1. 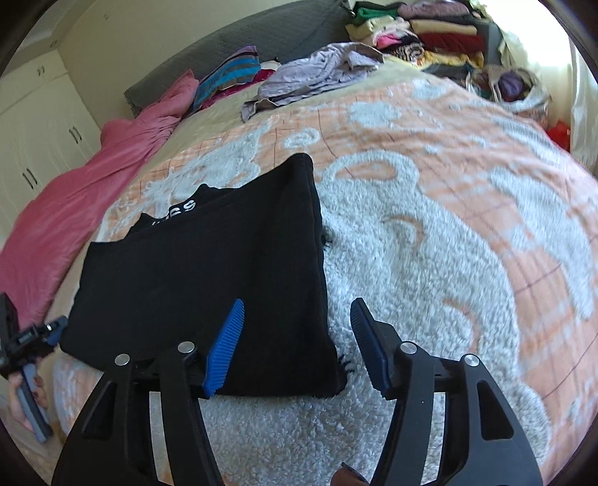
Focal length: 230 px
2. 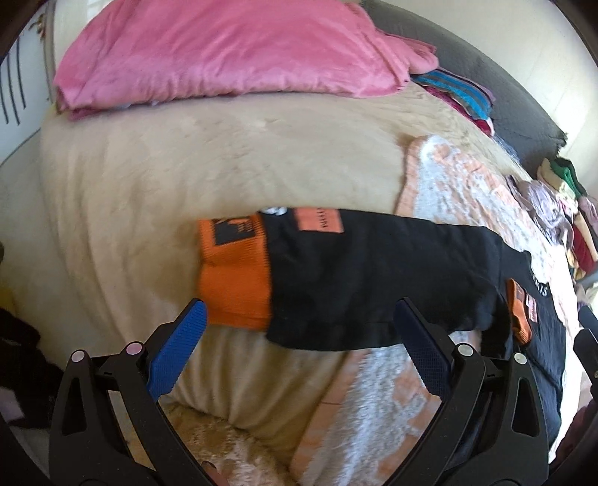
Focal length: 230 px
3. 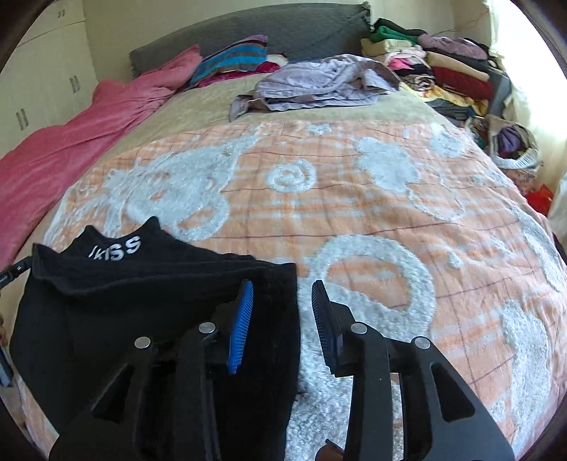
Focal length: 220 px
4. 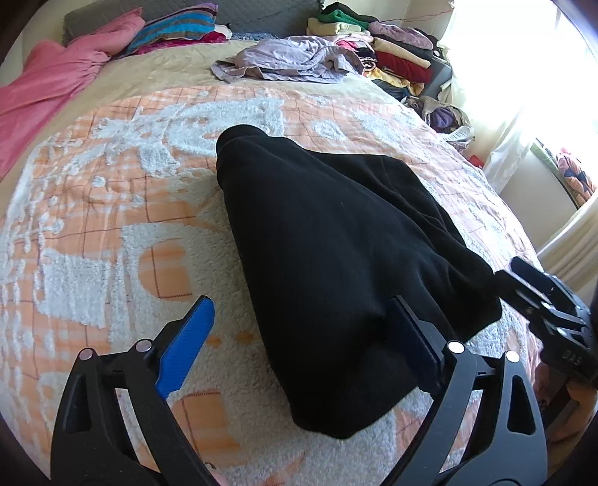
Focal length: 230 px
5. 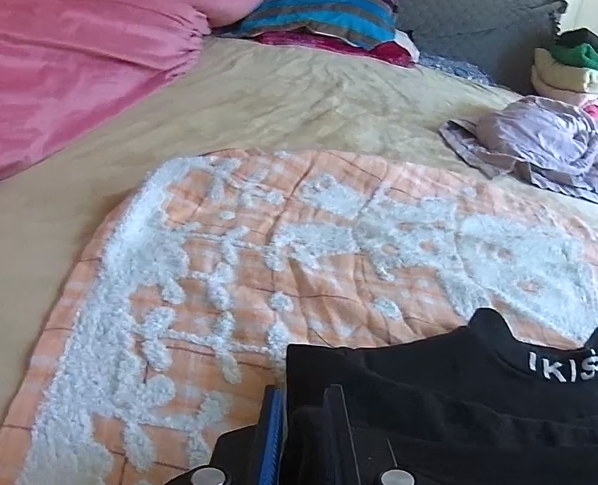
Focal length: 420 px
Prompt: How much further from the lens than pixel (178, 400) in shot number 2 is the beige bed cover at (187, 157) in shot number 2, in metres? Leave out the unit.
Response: 0.11

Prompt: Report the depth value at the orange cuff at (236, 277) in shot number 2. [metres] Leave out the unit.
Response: 0.14

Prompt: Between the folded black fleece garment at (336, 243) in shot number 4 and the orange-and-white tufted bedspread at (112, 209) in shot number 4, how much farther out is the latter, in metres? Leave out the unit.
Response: 0.04

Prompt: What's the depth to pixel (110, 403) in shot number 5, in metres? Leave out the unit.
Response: 0.20

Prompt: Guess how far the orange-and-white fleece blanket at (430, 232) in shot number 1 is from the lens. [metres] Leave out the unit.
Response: 0.16

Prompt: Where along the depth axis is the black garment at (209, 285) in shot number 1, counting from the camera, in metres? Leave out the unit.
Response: 0.18

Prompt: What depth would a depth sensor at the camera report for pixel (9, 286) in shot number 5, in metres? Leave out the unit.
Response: 0.27

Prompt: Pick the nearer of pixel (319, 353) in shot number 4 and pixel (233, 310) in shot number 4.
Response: pixel (319, 353) in shot number 4

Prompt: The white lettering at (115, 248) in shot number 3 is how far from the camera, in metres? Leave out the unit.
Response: 0.19

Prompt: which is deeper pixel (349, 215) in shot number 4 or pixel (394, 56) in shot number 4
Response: pixel (394, 56) in shot number 4

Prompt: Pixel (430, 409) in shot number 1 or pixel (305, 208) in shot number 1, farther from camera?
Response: pixel (305, 208) in shot number 1

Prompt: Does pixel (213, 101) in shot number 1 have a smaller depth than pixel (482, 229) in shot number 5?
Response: No.

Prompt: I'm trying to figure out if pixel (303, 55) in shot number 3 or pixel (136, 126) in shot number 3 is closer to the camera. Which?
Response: pixel (136, 126) in shot number 3

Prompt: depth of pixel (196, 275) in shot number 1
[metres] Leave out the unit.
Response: 0.19

